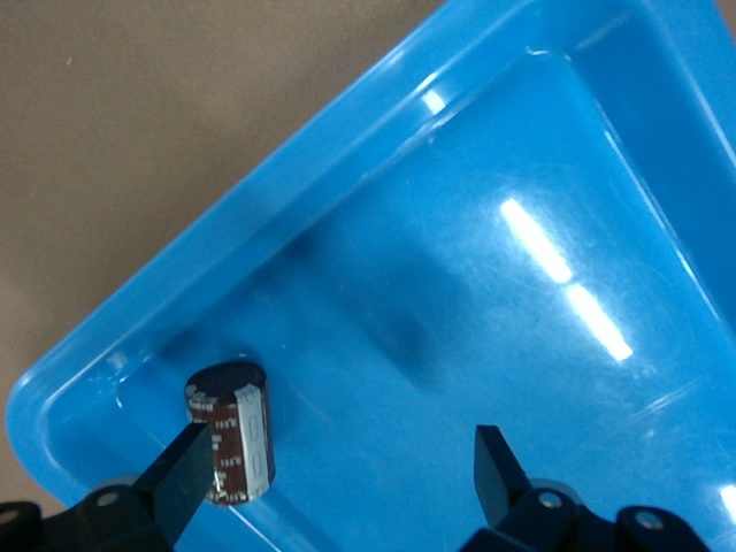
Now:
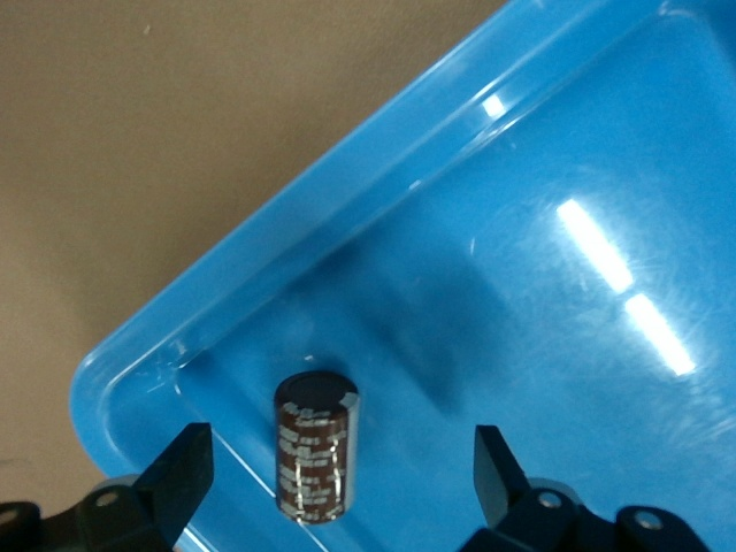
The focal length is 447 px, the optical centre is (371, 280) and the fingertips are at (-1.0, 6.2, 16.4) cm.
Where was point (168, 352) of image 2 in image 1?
[107, 366]
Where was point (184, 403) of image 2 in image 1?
[126, 415]
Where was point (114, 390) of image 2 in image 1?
[52, 407]
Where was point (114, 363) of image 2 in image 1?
[51, 381]
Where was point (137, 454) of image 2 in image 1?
[78, 469]
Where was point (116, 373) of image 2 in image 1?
[54, 390]
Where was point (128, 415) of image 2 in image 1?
[67, 431]
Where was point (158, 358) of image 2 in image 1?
[97, 372]
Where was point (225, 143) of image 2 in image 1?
[153, 167]
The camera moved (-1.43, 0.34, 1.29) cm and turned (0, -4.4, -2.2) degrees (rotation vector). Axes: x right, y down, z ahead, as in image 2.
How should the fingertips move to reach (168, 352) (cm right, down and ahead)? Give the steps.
Same point in image 1: (107, 366)
Lens distortion: small, but the point shifts too little to triangulate reliably
Depth ~ 15.0 cm
Right of the camera = (x - centre x) * depth / focal length = (168 - 371) * 15.0 / 447 = -6.8 cm
Down from the camera = (y - centre y) * depth / focal length = (352 - 280) * 15.0 / 447 = 2.4 cm
From the fingertips = (right, down, depth) - fingertips = (-6.8, 2.4, 15.0) - (-1.0, 6.2, 16.4) = (-5.8, -3.8, -1.4) cm
Is that point where the fingertips would close? no
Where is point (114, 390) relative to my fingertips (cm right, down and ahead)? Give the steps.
Same point in image 1: (52, 407)
Lens distortion: small, but the point shifts too little to triangulate reliably
Depth ~ 15.0 cm
Right of the camera = (x - centre x) * depth / focal length = (114 - 371) * 15.0 / 447 = -8.6 cm
Down from the camera = (y - centre y) * depth / focal length = (390 - 280) * 15.0 / 447 = 3.7 cm
From the fingertips = (right, down, depth) - fingertips = (-8.6, 3.7, 15.0) - (-1.0, 6.2, 16.4) = (-7.6, -2.5, -1.4) cm
Is that point where the fingertips would close? no
